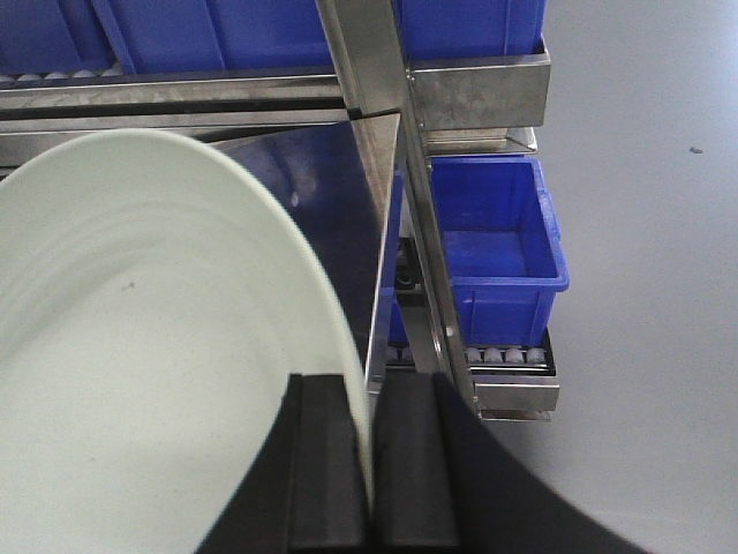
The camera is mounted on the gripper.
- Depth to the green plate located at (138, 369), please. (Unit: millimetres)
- The green plate located at (138, 369) has a depth from the camera of 168 millimetres.
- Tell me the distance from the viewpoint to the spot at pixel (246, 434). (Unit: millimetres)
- The distance from the camera to the spot at pixel (246, 434) is 150 millimetres.
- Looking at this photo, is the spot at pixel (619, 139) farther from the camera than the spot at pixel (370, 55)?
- Yes
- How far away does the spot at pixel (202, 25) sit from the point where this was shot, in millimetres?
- From the look of it, the spot at pixel (202, 25) is 587 millimetres from the camera.
